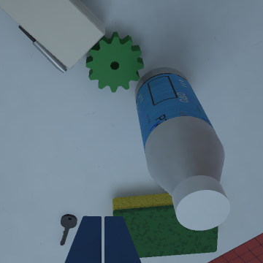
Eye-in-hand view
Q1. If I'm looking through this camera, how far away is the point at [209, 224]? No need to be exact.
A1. Roughly 21 cm from the viewpoint.

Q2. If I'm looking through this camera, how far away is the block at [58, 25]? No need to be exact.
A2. Roughly 28 cm from the viewpoint.

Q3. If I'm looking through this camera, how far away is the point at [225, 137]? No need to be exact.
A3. Roughly 37 cm from the viewpoint.

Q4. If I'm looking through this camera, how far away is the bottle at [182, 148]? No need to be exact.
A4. Roughly 23 cm from the viewpoint.

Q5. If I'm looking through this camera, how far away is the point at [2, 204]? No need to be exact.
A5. Roughly 40 cm from the viewpoint.

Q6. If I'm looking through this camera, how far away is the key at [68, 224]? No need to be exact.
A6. Roughly 42 cm from the viewpoint.

